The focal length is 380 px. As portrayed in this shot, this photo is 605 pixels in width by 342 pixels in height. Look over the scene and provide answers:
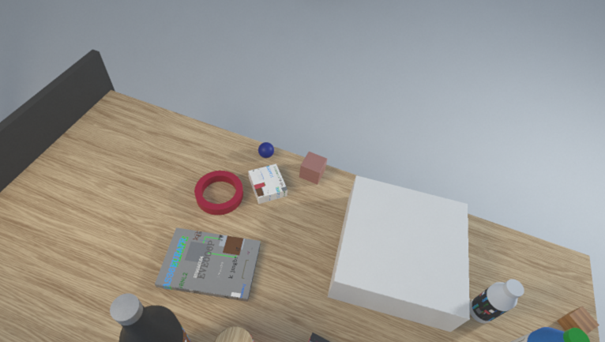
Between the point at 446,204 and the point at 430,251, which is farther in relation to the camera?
the point at 446,204

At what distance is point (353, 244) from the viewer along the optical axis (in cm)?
72.4

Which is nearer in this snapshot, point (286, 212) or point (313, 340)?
point (313, 340)

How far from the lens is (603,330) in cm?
143.9

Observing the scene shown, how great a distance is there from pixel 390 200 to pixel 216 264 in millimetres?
378

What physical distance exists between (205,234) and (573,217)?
1.745m

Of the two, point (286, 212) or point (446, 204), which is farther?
point (286, 212)

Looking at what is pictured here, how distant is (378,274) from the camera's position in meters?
0.692

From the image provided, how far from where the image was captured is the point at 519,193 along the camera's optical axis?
1802mm

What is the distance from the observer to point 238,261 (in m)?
0.760

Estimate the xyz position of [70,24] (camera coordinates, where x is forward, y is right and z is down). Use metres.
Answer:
(2.291, -1.402, -0.884)

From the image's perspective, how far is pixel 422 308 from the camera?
2.207 ft

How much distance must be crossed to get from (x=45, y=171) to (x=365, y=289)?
0.752m

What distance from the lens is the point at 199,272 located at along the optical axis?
73.9cm

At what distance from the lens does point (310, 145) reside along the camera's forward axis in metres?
1.873

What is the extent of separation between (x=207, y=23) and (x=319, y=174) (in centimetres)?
193.3

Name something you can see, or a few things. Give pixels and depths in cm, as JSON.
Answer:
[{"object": "book", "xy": [209, 264], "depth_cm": 75.0}, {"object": "block", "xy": [313, 167], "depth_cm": 87.5}]

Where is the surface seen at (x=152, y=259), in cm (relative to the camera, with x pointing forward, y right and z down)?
(76.3, -30.2, 17.8)
